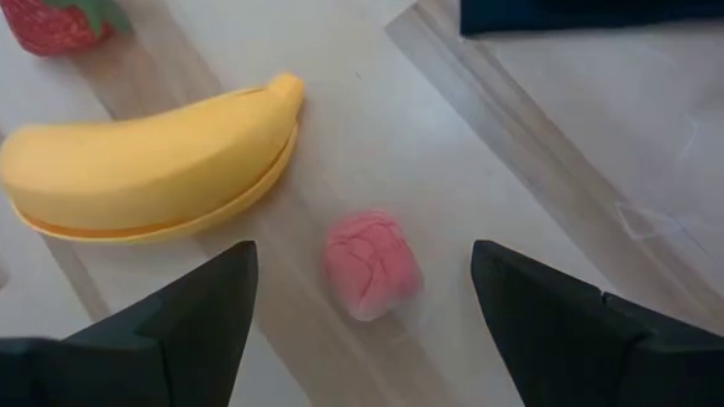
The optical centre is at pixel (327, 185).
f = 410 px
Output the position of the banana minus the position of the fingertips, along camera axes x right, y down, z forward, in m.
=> (-0.058, -0.020, -0.008)
